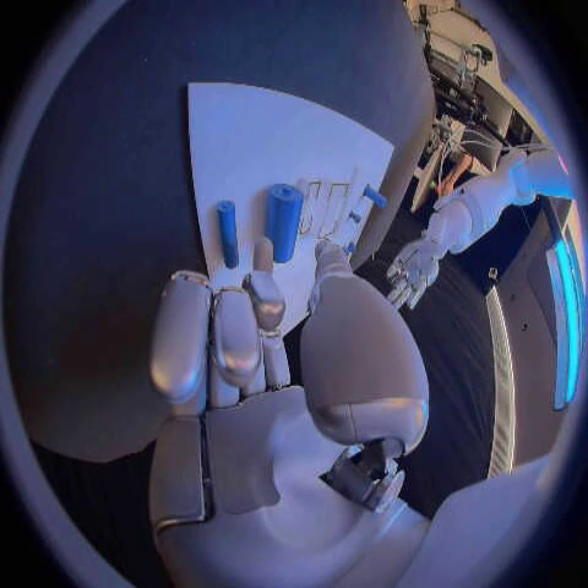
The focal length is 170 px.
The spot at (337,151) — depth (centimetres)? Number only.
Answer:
16.9
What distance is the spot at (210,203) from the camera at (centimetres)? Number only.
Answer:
11.3
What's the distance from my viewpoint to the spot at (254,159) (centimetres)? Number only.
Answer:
11.6
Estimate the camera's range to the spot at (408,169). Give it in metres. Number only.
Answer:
0.408
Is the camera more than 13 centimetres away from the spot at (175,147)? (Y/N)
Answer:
N
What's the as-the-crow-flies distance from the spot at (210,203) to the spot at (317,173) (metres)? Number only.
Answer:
0.125
